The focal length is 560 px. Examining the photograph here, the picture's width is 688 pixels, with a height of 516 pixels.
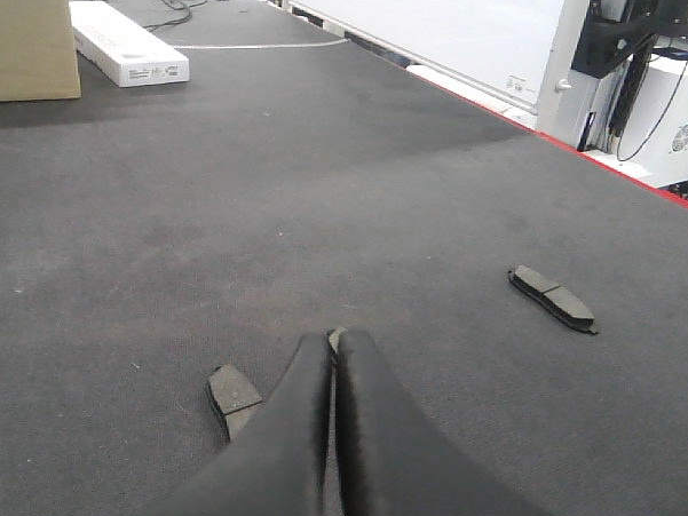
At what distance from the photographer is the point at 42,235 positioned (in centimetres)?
62.4

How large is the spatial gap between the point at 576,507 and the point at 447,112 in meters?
0.860

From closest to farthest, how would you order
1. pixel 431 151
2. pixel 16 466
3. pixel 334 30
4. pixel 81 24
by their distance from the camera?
pixel 16 466
pixel 431 151
pixel 81 24
pixel 334 30

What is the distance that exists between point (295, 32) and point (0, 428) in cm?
142.8

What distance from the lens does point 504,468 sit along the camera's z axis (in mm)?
442

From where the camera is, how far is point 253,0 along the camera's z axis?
1.947 metres

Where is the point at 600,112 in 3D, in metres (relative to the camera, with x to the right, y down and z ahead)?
(0.744, -0.423, 1.645)

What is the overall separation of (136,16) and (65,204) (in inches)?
44.52

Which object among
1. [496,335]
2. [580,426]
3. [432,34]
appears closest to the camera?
[580,426]

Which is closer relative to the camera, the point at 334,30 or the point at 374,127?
the point at 374,127

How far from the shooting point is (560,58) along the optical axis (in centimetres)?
106.7

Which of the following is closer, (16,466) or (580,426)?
(16,466)

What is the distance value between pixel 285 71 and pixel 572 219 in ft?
2.466

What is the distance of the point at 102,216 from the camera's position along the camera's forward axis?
67.0 centimetres

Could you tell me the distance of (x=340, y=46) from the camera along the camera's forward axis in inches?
59.85

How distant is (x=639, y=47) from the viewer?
151.9cm

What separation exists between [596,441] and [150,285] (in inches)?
16.95

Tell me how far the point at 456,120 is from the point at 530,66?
0.187 metres

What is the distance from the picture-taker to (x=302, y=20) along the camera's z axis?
1751 mm

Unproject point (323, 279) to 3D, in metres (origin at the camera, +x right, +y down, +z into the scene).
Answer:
(-0.022, 0.024, 0.613)

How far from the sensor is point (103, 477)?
39.8 cm

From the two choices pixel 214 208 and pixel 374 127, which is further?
pixel 374 127

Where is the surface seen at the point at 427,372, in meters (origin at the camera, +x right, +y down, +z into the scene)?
(0.075, 0.103, 0.514)
